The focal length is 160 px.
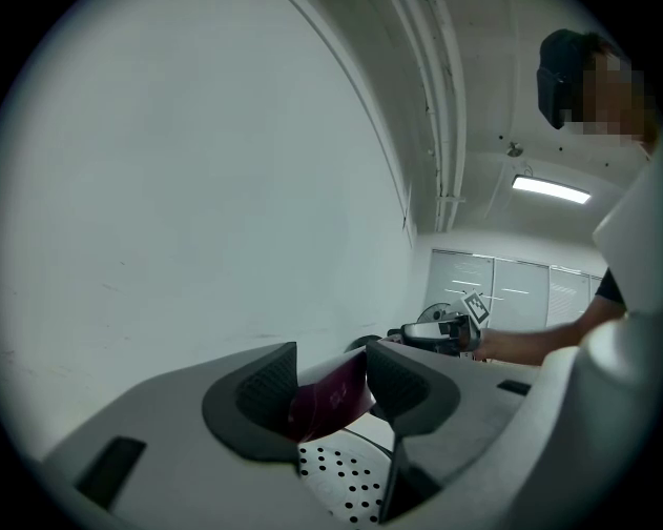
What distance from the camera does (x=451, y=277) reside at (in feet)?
7.350

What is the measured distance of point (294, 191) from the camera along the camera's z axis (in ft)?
1.274

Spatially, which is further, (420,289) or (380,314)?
(420,289)

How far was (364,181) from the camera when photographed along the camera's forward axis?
698 mm

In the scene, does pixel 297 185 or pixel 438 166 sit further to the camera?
pixel 438 166

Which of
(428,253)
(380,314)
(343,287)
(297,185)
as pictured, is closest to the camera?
(297,185)

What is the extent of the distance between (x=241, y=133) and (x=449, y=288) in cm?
295.5

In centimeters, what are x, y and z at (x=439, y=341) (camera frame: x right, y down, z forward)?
(17.2, 12.2, 20.9)

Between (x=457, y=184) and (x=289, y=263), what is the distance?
205.8 cm

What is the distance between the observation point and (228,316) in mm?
288

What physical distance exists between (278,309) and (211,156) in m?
0.375

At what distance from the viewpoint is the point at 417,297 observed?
2.354 metres

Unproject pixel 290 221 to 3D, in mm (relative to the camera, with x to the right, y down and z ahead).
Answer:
(-106, -113, 394)

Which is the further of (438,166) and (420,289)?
(420,289)

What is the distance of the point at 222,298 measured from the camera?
27.4 cm

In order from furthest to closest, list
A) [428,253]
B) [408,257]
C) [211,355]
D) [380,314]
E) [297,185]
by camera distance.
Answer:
[428,253] → [408,257] → [380,314] → [297,185] → [211,355]

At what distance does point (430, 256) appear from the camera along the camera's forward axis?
2433mm

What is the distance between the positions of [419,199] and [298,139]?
2863 millimetres

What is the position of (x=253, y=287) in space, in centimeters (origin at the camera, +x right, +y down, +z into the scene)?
(-17.4, 5.1, 33.2)

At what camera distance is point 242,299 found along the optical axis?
31.1 cm

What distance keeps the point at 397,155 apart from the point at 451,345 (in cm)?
164.2

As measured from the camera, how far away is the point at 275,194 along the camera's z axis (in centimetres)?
34.4

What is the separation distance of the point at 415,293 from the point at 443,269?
64.5 centimetres
